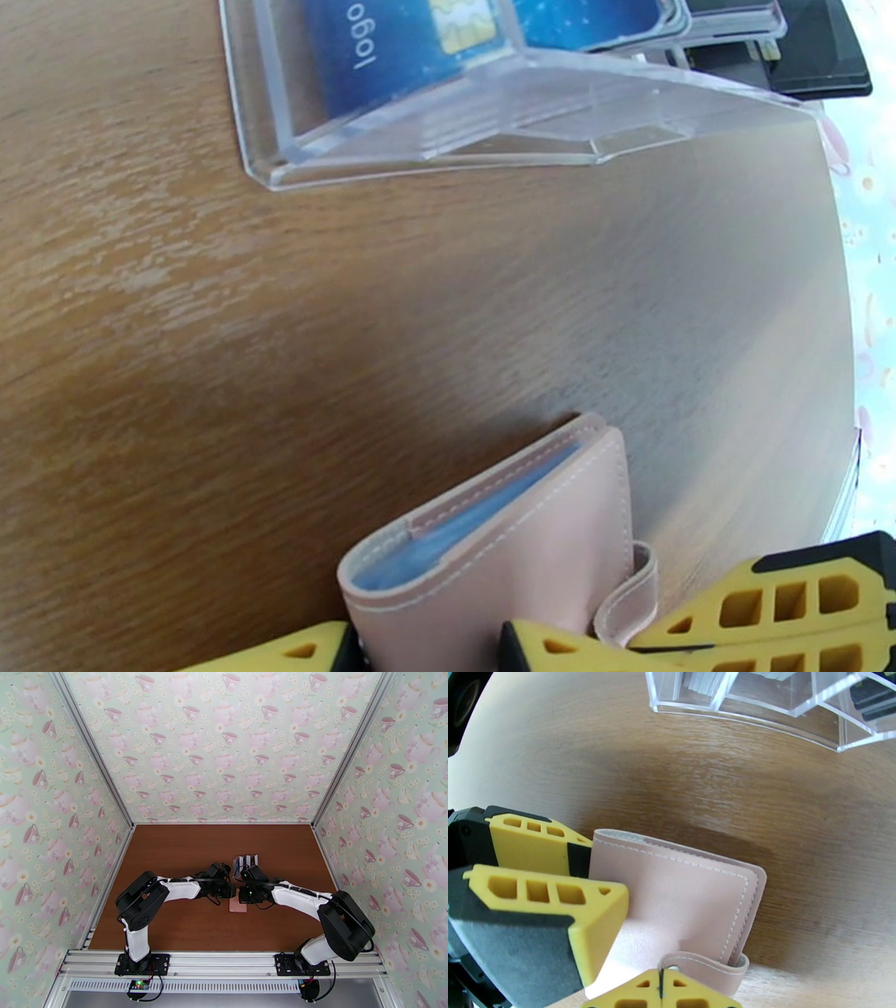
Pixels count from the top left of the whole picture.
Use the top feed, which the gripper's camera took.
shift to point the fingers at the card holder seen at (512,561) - 1.1cm to the right; 1.5cm up
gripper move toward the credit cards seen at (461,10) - 0.1cm to the right; 9.9cm up; 1.3cm forward
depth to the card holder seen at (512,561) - 8.8cm
